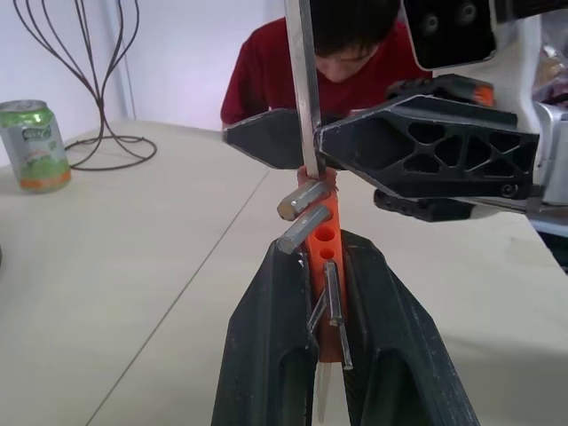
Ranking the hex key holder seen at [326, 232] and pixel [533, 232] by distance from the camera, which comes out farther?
Pixel [533, 232] is more distant.

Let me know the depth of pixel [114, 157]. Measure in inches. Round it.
Close to 23 in.

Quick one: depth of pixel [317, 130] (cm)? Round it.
Its depth is about 9 cm.

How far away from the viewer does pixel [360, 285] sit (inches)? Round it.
About 3 in.

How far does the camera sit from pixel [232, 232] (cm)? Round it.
42 cm, roughly.

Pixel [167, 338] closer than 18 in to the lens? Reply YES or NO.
YES.

